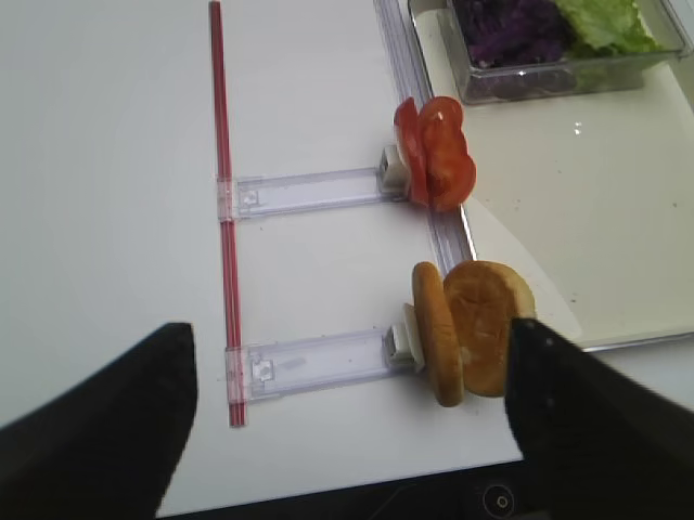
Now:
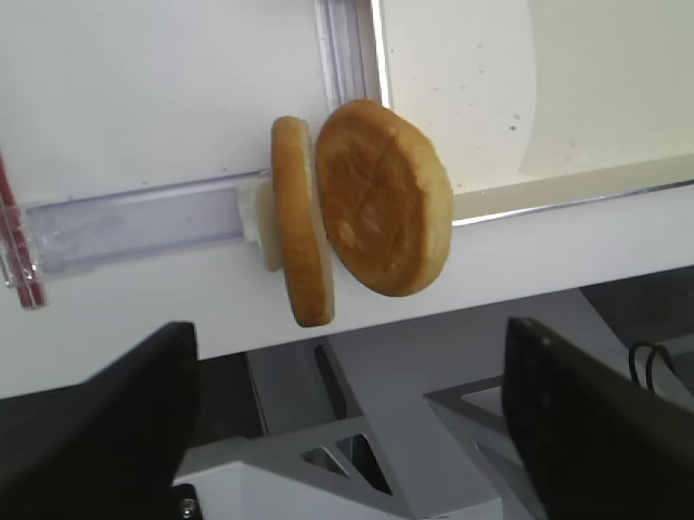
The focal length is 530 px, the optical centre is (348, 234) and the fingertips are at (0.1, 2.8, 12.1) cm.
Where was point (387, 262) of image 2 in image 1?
[497, 357]
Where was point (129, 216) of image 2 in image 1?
[310, 356]
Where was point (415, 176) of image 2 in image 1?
[505, 282]
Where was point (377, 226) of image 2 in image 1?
[486, 333]
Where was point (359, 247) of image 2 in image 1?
[475, 359]
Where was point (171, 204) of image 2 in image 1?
[339, 348]
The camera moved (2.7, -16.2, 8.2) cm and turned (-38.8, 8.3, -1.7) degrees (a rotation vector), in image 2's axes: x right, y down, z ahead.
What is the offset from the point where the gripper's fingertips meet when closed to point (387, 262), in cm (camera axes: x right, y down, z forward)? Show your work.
Match in image 1: (497, 357)
Lens distortion: small
With the camera's turn undone = (497, 357) rotated by (38.8, -8.3, 1.7) degrees = (424, -16)
Parallax in y = -16 − 262 = -278 px
Pixels from centre = -16 − 234 = -250 px
Depth = (focal length × move down − pixels from centre × move ahead) ÷ parallax = (530 × (-16.2) − (-250) × 8.2) ÷ (-278) = (-8586 − (-2050)) ÷ (-278) = -6536 ÷ (-278) = 23.5 cm
Right of the camera = (x − centre x) × depth ÷ focal length = (387 − 348) × 23.5 ÷ 530 = 1.7 cm
Down from the camera = (y − centre y) × depth ÷ focal length = (262 − 234) × 23.5 ÷ 530 = 1.2 cm
From the fingertips = (right, down, depth) − fingertips = (1.7, 1.2, 23.5) − (0.1, 2.8, 12.1) = (1.6, -1.6, 11.4) cm
Is that point where the fingertips would close? no
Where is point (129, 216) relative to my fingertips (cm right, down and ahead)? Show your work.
Match in image 1: (310, 356)
Lens distortion: small
With the camera's turn undone = (310, 356) rotated by (38.8, -8.3, 1.7) degrees = (224, -28)
Parallax in y = -28 − 216 = -244 px
Pixels from centre = -28 − 234 = -262 px
Depth = (focal length × move down − pixels from centre × move ahead) ÷ parallax = (530 × (-16.2) − (-262) × 8.2) ÷ (-244) = (-8586 − (-2148.4)) ÷ (-244) = -6437.6 ÷ (-244) = 26.4 cm
Right of the camera = (x − centre x) × depth ÷ focal length = (129 − 348) × 26.4 ÷ 530 = -10.9 cm
Down from the camera = (y − centre y) × depth ÷ focal length = (216 − 234) × 26.4 ÷ 530 = -0.9 cm
From the fingertips = (right, down, depth) − fingertips = (-10.9, -0.9, 26.4) − (0.1, 2.8, 12.1) = (-11.0, -3.7, 14.3) cm
Is that point where the fingertips would close? no
